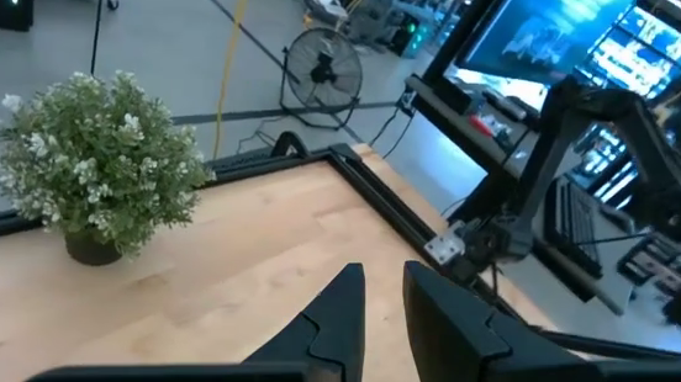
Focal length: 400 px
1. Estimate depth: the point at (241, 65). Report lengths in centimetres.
about 296.9cm
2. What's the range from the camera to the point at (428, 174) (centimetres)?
about 304.4cm
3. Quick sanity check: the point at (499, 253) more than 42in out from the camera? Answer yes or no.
no
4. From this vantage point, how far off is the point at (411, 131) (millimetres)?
about 3507mm
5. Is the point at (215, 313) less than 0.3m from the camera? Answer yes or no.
no
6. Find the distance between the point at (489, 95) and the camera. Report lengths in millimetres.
about 1261mm
